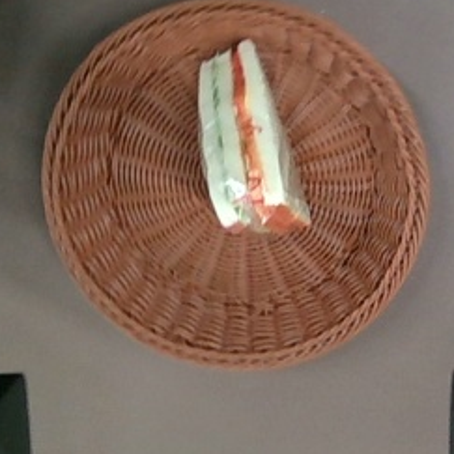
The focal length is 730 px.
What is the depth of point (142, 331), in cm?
58.6
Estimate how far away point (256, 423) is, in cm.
65.6
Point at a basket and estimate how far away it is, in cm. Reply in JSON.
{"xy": [210, 296], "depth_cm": 61.3}
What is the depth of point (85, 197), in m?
0.583
